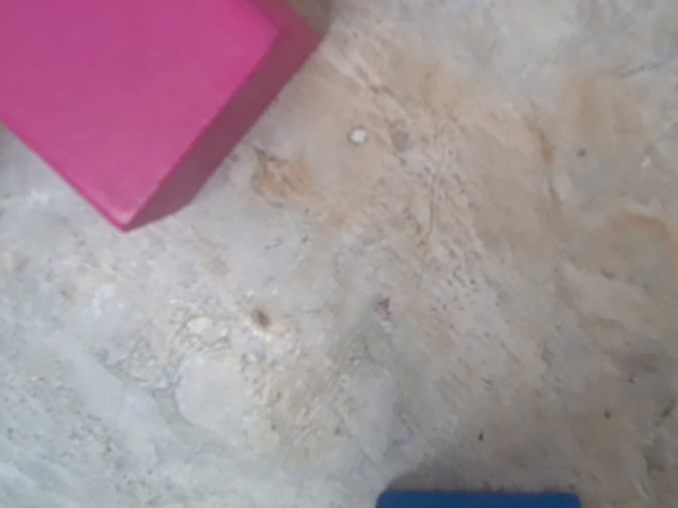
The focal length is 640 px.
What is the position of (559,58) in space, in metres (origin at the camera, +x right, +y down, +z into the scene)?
(0.029, -0.024, 0.078)

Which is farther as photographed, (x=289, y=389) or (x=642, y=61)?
(x=289, y=389)

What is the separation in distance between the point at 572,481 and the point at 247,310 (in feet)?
0.174

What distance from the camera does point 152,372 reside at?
0.337ft

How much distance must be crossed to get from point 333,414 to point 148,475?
0.030 metres

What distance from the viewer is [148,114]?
0.077m

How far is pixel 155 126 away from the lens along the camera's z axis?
0.077 m

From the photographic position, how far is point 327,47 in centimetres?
8.5

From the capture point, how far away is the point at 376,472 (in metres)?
0.098

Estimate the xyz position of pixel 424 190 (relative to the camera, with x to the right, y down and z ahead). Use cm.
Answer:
(1.2, -0.8, 8.6)

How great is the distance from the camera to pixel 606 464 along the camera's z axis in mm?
89

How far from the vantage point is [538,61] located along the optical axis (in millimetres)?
79

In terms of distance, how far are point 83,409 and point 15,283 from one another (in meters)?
0.020

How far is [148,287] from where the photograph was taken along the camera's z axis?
0.100 metres

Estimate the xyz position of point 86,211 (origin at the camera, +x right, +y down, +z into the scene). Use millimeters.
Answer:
(-34, -6, 99)

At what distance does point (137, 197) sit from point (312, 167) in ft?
0.072

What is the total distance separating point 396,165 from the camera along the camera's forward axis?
87 millimetres

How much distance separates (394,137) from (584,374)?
4.1 cm

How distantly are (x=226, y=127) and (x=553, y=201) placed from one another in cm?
4.2
